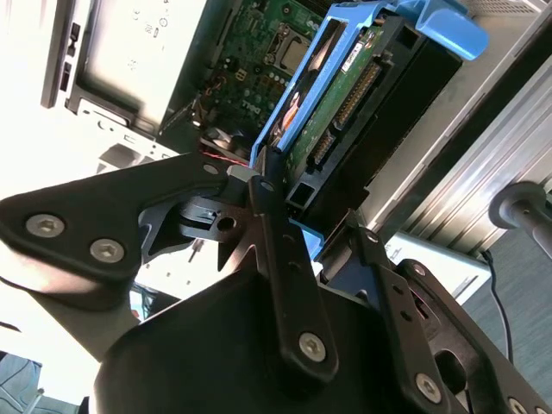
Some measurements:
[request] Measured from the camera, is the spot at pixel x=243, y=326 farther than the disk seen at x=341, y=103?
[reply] no
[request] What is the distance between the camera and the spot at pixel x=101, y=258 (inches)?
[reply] Around 2.7 in.
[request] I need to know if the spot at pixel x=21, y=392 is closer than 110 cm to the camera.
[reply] no
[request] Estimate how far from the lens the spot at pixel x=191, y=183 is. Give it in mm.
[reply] 102 mm or so.
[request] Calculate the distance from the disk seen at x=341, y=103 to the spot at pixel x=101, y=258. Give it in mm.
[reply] Looks like 100 mm.
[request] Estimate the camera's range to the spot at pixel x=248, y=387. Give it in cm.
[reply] Estimated at 6.0 cm.
